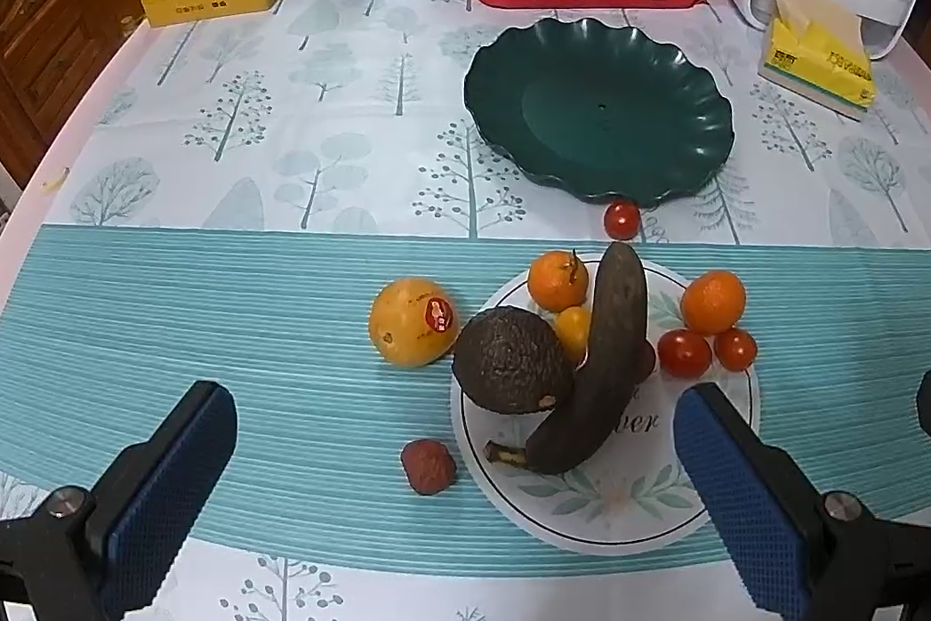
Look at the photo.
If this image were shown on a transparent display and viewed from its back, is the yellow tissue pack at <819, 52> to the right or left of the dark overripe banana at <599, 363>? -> Left.
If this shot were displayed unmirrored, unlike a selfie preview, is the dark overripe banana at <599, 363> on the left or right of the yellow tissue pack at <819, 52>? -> Left.
